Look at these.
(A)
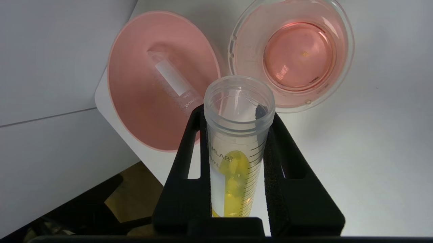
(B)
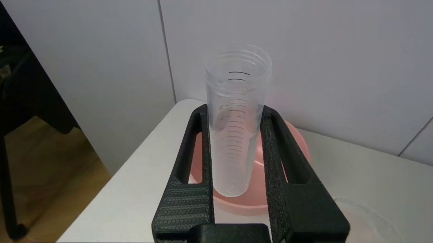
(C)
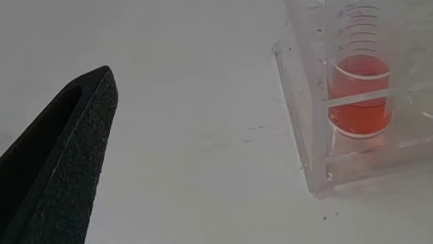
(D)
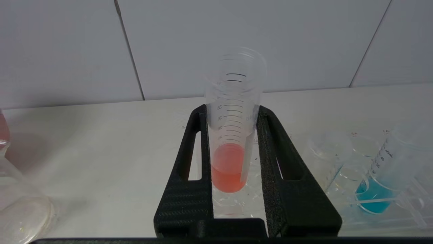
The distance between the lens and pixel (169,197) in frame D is 74 mm.
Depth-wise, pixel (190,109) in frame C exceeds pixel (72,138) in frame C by 182 mm.
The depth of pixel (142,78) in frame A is 292 mm.
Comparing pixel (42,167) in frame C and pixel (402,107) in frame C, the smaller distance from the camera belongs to pixel (42,167) in frame C.
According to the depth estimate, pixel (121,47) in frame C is 311 mm from the camera.
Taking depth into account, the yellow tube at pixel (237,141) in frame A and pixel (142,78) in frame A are 228 mm apart.
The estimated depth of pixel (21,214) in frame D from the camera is 251 mm.
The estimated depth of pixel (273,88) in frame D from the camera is 418 mm.
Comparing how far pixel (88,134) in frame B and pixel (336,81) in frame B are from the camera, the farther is pixel (88,134) in frame B.
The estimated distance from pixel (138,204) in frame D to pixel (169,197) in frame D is 216 mm.
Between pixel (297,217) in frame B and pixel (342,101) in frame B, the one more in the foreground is pixel (297,217) in frame B.
